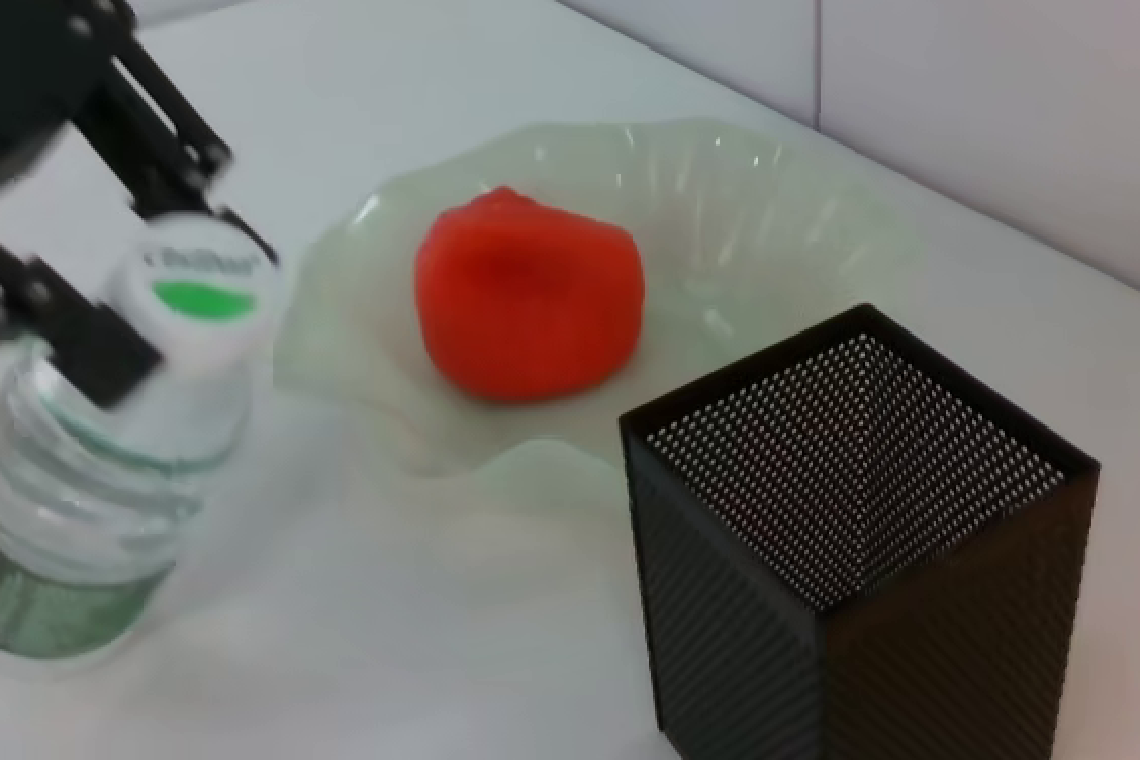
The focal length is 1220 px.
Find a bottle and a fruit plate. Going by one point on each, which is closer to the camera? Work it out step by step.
Bottle: at (37, 579), depth ≈ 31.9 cm
Fruit plate: at (765, 235), depth ≈ 48.8 cm
Compare the depths: 31.9 < 48.8
Closer to the camera: bottle
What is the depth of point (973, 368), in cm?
44.7
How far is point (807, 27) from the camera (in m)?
0.591
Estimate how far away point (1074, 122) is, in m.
0.475
